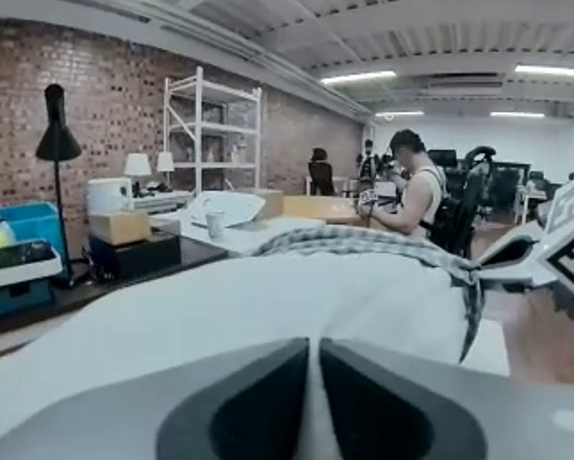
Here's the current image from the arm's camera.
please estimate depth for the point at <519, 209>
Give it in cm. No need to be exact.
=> 465 cm
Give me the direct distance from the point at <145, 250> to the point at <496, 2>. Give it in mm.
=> 3598 mm
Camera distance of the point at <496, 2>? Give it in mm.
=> 1736 mm
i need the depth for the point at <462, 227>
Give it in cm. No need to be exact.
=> 126 cm
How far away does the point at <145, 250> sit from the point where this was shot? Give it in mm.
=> 712 mm
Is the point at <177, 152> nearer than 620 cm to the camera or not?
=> yes
